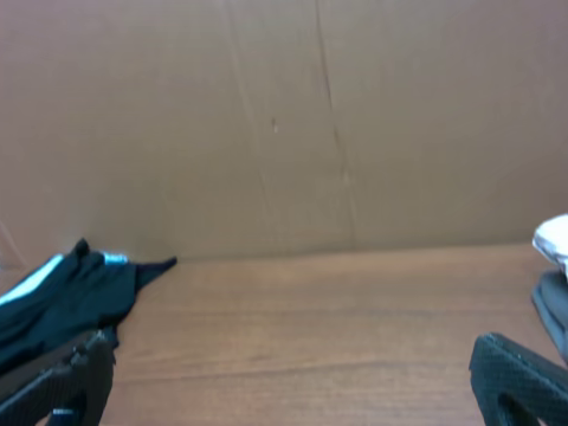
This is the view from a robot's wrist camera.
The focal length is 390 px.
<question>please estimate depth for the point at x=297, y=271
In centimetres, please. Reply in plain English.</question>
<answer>In this image, the depth of the point at x=297, y=271 is roughly 69.3 centimetres.</answer>
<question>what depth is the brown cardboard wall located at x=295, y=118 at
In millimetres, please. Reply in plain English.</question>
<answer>Measured from the camera, the brown cardboard wall located at x=295, y=118 is 638 millimetres away.</answer>
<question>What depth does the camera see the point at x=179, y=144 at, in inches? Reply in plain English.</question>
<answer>Along the camera's viewing axis, the point at x=179, y=144 is 27.7 inches out.</answer>
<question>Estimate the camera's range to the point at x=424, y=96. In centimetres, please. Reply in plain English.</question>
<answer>The range from the camera to the point at x=424, y=96 is 58.0 centimetres.</answer>
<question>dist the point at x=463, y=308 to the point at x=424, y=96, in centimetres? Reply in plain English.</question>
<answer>The 3D distance between the point at x=463, y=308 and the point at x=424, y=96 comes to 31.6 centimetres.</answer>
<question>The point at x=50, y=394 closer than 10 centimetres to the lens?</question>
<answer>yep</answer>
